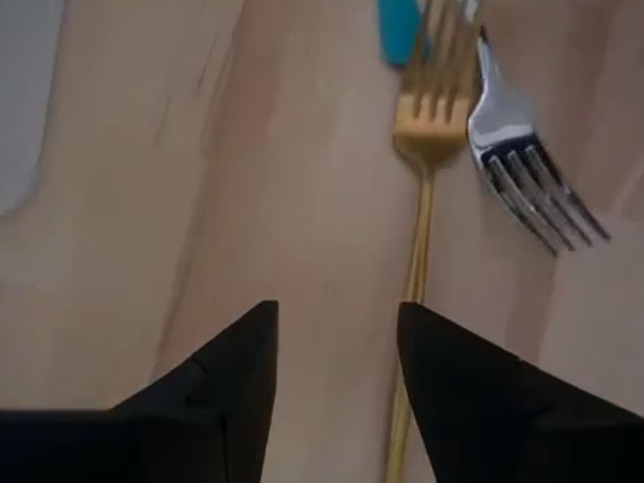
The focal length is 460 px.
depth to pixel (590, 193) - 0.177 m
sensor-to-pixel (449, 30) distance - 0.179 m
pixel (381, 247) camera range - 0.174 m
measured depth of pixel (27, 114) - 0.172 m
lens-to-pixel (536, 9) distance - 0.181 m
